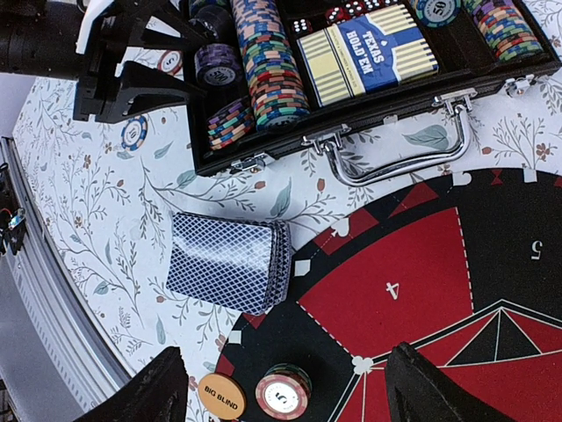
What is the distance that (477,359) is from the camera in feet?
0.55

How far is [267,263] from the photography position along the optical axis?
0.20 meters

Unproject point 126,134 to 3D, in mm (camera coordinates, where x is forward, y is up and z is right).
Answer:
(295, 82, -172)

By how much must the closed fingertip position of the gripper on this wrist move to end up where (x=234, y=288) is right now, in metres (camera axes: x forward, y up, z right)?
(0.110, -0.004, -0.035)

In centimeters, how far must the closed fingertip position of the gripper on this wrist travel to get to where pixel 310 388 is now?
13.3

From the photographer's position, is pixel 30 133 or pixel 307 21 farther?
pixel 30 133

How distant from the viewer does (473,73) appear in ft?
0.51

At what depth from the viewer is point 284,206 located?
0.23 metres

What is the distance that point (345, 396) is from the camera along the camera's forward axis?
19.7cm

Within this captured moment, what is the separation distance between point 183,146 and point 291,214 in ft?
0.41

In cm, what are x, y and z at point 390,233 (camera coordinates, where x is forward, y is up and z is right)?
(19.9, -1.7, 7.5)

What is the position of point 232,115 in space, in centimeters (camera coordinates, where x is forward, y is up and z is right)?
(20.9, 6.8, -3.6)

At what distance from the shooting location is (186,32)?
208 mm

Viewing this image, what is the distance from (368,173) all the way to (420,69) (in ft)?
0.27

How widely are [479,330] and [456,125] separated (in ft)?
0.48

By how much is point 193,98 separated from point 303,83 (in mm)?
84

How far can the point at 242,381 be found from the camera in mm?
226

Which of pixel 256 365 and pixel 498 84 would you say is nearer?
pixel 498 84

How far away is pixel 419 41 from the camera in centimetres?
17.3

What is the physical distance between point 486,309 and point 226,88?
0.894 feet

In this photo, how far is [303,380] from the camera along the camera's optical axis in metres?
0.20

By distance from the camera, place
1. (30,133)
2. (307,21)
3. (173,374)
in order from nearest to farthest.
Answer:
(173,374) < (307,21) < (30,133)

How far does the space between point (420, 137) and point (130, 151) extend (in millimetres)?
281

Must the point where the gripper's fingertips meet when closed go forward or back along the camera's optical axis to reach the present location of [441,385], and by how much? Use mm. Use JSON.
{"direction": "back", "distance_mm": 32}

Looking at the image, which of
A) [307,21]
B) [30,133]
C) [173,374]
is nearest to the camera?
[173,374]

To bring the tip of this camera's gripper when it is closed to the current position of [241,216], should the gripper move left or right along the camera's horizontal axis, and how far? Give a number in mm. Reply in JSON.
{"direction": "left", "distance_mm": 35}

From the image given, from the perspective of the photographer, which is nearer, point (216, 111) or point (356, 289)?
point (356, 289)
